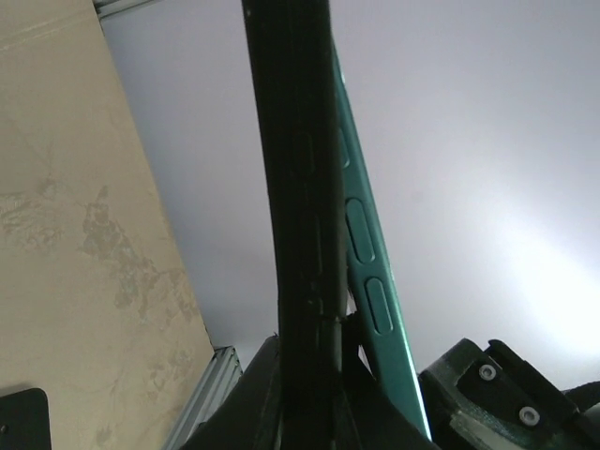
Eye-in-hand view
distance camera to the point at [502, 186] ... 71.5 cm.
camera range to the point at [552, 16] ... 65.2 cm.
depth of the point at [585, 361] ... 78.3 cm.
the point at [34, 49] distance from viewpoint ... 44.8 cm.
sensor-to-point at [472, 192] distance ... 72.0 cm.
